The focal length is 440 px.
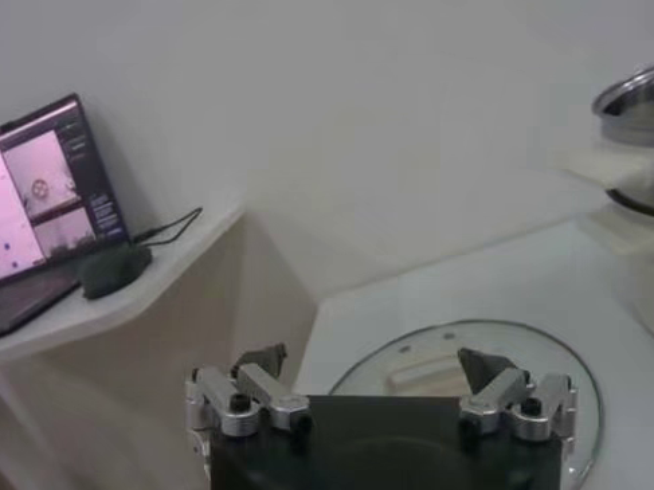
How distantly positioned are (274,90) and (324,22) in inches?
4.71

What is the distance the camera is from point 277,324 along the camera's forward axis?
809 millimetres

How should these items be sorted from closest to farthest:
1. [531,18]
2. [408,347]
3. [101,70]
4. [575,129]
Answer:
[408,347] < [531,18] < [575,129] < [101,70]

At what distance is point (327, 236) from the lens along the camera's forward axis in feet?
2.405

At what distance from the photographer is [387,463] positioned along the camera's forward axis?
0.423ft

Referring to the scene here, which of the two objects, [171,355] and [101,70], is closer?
[101,70]

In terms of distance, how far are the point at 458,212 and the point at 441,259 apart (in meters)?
0.083

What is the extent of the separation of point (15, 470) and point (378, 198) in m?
0.810

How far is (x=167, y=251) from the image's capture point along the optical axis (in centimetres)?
60.4

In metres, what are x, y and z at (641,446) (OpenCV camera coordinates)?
(0.236, 0.151, 0.313)

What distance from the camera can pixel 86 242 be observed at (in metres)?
0.732

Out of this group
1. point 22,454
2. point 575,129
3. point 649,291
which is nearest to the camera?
point 649,291

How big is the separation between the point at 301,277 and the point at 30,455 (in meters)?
0.601

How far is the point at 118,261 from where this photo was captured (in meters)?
0.522

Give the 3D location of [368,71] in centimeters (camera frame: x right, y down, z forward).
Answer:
(6.1, -24.9, 63.3)

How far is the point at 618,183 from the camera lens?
293 mm

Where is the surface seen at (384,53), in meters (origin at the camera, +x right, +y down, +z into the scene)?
(0.083, -0.271, 0.620)

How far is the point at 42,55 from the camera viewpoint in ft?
2.324

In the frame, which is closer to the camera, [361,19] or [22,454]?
[361,19]

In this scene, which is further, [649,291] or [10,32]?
[10,32]

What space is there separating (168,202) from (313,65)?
331 millimetres

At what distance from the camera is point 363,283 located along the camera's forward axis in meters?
0.750

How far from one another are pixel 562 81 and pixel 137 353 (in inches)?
34.38
